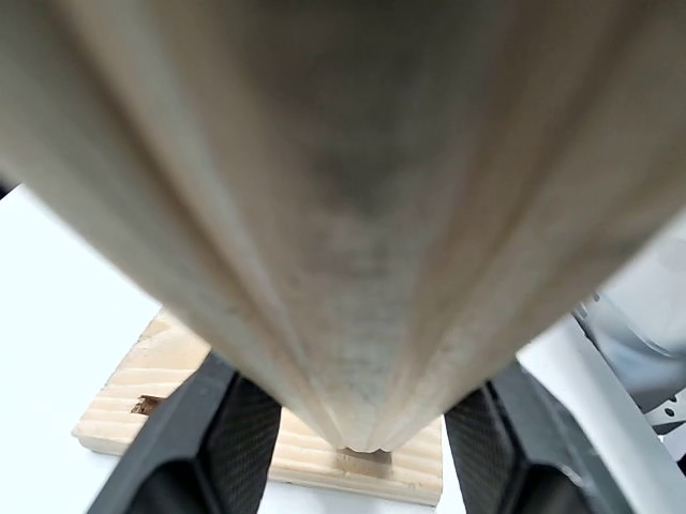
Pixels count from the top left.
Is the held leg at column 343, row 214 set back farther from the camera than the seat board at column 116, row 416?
No.
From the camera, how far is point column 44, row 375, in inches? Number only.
10
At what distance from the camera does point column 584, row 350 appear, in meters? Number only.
0.27
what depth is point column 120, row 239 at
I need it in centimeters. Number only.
4
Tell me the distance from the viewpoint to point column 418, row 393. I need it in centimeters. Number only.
7
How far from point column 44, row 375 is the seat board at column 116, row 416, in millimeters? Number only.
137
